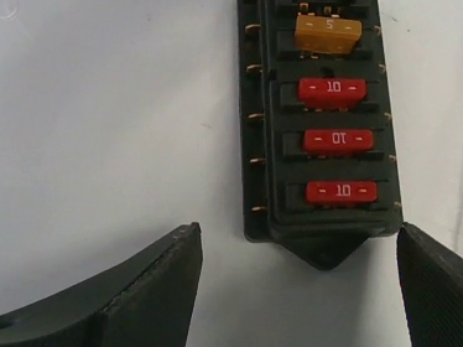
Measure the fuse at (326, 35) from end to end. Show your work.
True size: about 2.0 cm
Edges: (295, 32), (358, 38)
Size in the image = sqrt((358 - 295)^2 + (38 - 32)^2) = 63 px
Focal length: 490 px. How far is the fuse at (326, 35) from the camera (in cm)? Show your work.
Depth = focal length * true size / size in the image = 490 * 2.0 / 63 = 15.6 cm
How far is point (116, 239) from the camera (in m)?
0.160
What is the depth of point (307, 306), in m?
0.161
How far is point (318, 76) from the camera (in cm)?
15.3
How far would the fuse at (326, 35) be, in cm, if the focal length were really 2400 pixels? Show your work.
Depth = focal length * true size / size in the image = 2400 * 2.0 / 63 = 76.2 cm
